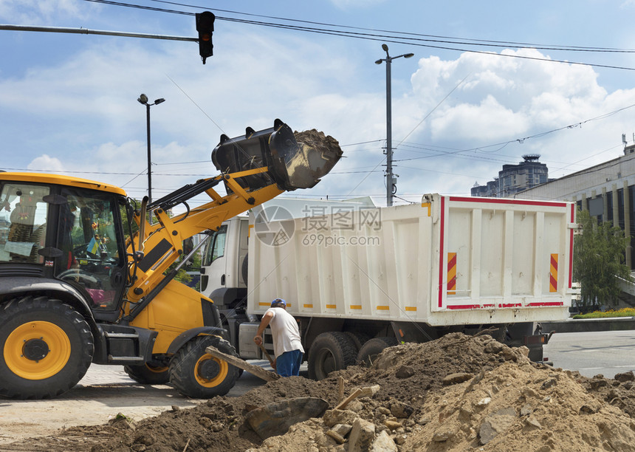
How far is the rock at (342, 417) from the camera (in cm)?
493.4
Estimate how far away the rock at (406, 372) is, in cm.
597.3
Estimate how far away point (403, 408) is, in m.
5.098
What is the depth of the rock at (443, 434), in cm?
441.0
